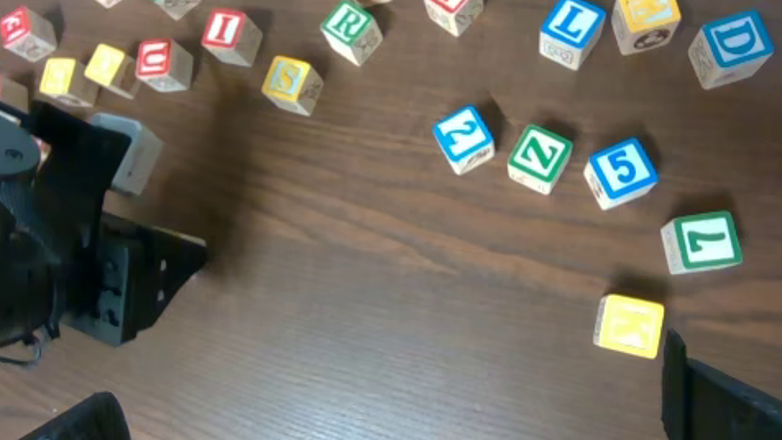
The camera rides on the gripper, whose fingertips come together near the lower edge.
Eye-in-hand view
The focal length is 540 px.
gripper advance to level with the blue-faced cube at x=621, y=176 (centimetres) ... 22.5
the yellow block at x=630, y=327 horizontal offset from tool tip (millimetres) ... right 140
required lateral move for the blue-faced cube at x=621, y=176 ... right
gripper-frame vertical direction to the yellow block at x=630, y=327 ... down
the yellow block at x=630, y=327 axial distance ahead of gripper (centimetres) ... 17.7
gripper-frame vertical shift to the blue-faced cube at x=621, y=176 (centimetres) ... down 3.2
